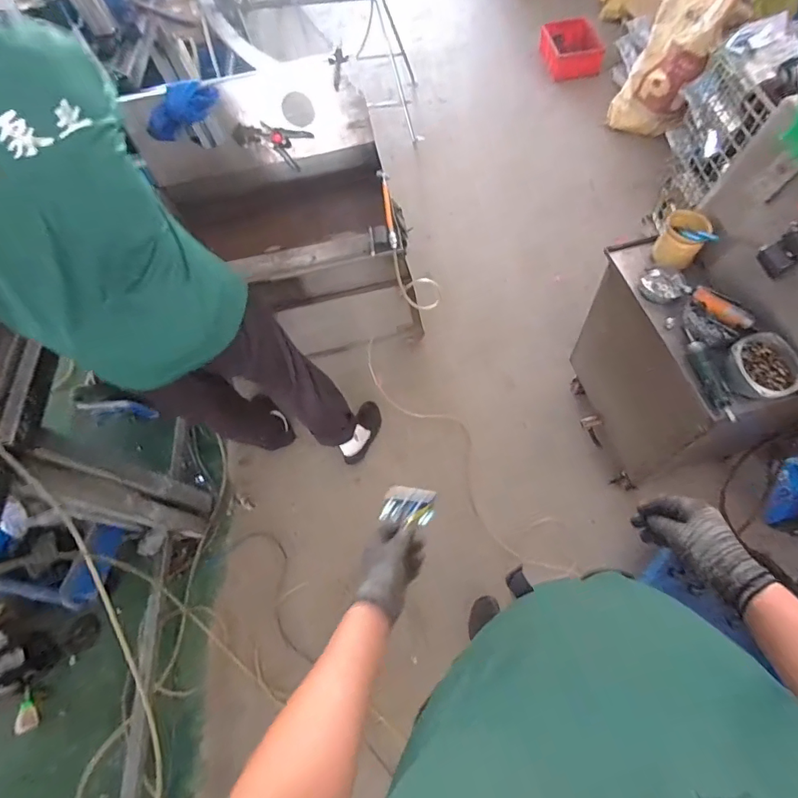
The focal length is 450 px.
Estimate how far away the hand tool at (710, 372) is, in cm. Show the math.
Edges: (695, 335), (733, 420)
Real span parallel to the image plane ~ 20.3 cm
Apparent span = sqrt((733 - 695)**2 + (420 - 335)**2) = 93 px
Distance from the camera = focal length * real span / apparent span = 450 * 20.3 / 93 = 98.2 cm
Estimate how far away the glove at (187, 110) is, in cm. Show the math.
Edges: (200, 81), (164, 141)
Real span parallel to the image plane ~ 20.0 cm
Apparent span = sqrt((200 - 164)**2 + (141 - 81)**2) = 70 px
Distance from the camera = focal length * real span / apparent span = 450 * 20.0 / 70 = 128.6 cm
